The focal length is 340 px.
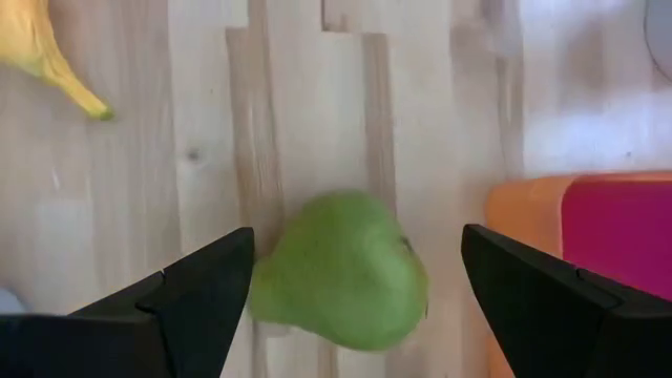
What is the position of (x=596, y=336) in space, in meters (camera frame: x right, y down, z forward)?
(0.047, 0.027, 0.060)

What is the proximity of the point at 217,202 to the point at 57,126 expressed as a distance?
91 mm

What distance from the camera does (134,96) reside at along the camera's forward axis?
0.613 ft

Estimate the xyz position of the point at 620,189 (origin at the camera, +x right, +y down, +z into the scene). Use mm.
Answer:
(168, 1, 199)

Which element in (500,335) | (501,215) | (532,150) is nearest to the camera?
(500,335)

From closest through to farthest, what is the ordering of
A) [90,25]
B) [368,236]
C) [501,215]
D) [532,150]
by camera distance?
[368,236], [90,25], [501,215], [532,150]

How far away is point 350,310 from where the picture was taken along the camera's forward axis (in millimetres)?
147

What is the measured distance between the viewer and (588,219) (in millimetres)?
208

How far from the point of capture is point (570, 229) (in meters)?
0.218

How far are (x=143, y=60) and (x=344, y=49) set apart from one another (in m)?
0.116

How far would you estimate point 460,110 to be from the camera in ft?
0.760

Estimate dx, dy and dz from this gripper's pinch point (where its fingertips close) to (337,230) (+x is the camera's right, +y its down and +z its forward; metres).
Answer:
(-0.009, 0.001, 0.047)

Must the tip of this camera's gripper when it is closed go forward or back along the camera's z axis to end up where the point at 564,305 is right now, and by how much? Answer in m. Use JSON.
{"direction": "back", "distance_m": 0.042}

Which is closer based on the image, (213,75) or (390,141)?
(213,75)

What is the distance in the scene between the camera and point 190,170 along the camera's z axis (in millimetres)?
194

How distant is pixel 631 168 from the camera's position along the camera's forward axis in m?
0.266

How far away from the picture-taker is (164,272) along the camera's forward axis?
74 millimetres

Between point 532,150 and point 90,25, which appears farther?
point 532,150

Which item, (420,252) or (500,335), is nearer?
(500,335)

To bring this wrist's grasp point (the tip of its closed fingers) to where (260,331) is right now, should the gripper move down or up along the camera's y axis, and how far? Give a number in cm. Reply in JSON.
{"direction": "down", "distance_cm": 6.7}

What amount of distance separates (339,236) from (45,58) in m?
0.161

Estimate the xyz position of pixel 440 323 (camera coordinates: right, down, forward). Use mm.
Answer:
(72, 92, 230)

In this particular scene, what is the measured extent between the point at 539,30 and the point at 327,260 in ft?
0.753

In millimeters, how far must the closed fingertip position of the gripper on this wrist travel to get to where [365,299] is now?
47

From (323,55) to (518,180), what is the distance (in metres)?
0.157

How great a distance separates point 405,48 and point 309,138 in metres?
0.087

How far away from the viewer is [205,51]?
19.5cm
